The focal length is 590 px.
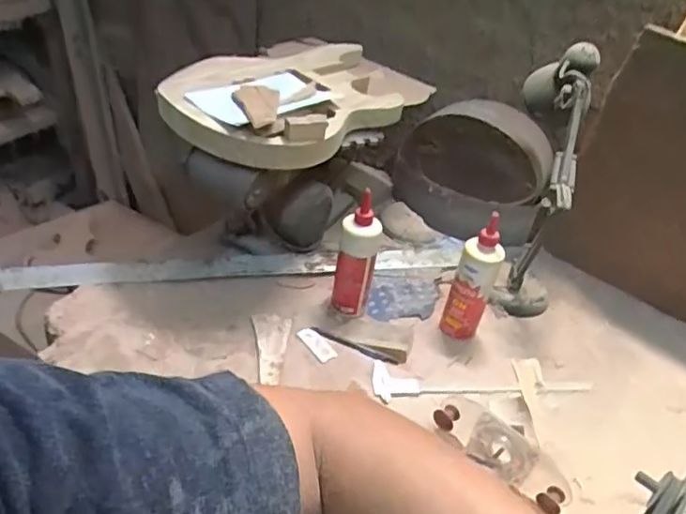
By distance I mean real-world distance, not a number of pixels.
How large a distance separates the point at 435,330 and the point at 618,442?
0.331m

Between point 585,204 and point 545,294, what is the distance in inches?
8.03

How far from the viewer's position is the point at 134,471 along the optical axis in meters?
0.210

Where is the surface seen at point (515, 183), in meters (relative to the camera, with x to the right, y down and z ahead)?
(0.397, -0.169, 1.353)

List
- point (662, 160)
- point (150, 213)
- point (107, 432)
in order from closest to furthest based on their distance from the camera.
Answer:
point (107, 432), point (662, 160), point (150, 213)

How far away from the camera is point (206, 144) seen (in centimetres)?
82.8

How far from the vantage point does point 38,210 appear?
1647 millimetres

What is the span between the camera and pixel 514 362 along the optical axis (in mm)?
1009

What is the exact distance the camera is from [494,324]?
42.65 inches

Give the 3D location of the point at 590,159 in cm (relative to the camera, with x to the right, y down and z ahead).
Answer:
(47.7, -18.7, 113.3)

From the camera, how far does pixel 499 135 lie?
1.315m

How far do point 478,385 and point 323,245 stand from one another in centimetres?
40.3

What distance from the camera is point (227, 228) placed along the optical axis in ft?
3.881

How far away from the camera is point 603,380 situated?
1.006 m

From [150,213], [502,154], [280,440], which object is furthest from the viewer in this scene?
[150,213]

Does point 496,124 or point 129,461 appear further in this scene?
point 496,124

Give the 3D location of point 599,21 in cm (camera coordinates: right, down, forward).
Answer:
(50.0, -46.0, 114.8)

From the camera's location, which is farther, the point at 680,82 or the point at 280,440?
the point at 680,82

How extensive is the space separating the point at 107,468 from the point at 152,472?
1.7 cm

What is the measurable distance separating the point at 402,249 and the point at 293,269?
24.2 centimetres

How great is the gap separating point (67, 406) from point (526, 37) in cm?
117.6

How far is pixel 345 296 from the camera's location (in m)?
1.028

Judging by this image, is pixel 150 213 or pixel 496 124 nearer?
pixel 496 124
